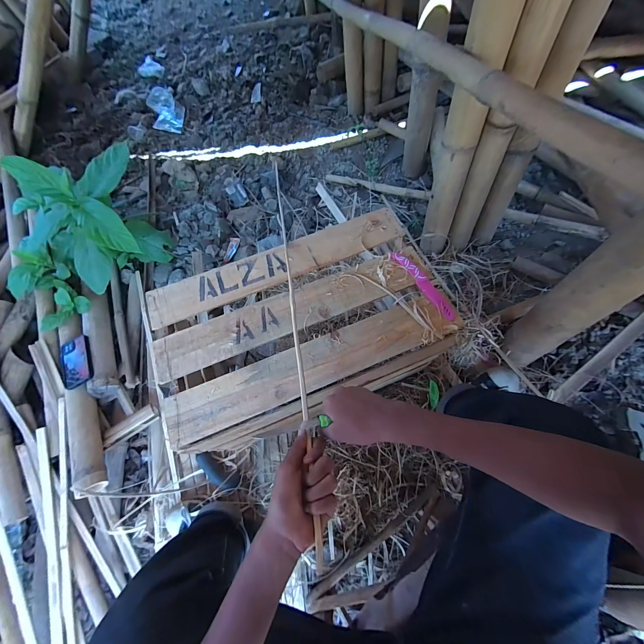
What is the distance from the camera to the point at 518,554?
13.69 inches

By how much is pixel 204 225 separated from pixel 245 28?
5.672 ft

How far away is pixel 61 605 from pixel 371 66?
2079 mm

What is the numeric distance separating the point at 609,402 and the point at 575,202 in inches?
21.22

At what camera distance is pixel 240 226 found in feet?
4.119

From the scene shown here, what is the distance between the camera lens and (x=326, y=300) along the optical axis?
1.956 ft

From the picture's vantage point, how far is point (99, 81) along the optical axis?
1.872 metres

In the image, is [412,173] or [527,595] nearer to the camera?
[527,595]

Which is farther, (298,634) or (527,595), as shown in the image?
(298,634)

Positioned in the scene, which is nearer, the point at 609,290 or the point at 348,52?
the point at 609,290

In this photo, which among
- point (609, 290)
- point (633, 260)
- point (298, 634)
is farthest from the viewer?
point (609, 290)

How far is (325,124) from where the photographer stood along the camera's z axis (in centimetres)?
142.4

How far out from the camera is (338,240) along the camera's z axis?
658mm

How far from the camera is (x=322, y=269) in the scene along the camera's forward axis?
24.80 inches

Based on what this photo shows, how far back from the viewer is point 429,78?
95.1cm

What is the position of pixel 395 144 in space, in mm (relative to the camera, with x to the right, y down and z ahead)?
(345, -832, 1335)

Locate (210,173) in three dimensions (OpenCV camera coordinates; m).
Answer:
(-0.548, -0.726, 1.395)

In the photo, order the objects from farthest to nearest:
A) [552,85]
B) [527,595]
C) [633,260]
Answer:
1. [552,85]
2. [633,260]
3. [527,595]

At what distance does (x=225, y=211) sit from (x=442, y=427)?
4.151 feet

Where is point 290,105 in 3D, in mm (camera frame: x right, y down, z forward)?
(-172, -1172, 1544)

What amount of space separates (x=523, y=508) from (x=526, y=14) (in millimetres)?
806

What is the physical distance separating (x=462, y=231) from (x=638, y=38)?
3.480 feet

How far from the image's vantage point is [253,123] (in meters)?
1.498
